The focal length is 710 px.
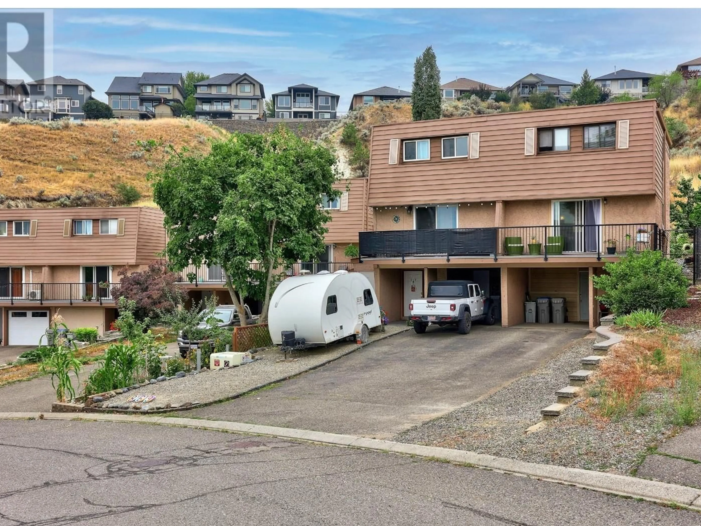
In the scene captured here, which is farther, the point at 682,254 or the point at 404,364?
the point at 682,254

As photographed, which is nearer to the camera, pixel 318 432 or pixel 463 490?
pixel 463 490

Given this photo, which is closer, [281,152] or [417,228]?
[281,152]

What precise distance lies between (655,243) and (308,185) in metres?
11.9

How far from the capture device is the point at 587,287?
1054 inches

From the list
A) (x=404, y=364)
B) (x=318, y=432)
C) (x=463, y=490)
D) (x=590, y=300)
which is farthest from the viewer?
(x=590, y=300)

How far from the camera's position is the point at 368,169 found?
1210 inches

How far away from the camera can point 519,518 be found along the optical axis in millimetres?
7002

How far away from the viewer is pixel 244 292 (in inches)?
934

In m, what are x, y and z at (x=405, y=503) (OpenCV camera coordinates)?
(0.59, 2.61, 7.64)

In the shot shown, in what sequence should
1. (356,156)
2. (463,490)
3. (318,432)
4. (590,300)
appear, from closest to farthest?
(463,490) < (318,432) < (590,300) < (356,156)

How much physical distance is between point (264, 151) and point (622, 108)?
12.9 metres

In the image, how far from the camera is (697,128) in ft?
210

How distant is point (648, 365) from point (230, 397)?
345 inches

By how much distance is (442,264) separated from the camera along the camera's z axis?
26298 millimetres

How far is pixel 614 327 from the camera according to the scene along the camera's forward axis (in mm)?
17254

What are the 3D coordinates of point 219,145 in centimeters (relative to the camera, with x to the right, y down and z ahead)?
(-438, -393, 2389)

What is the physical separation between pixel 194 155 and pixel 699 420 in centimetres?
1857

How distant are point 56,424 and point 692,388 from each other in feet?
39.9

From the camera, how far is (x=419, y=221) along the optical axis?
29.1m

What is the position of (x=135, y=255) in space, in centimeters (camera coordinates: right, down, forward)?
(-1146, -42, 3785)

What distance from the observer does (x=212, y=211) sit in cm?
2343

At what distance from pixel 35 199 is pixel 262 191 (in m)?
49.1
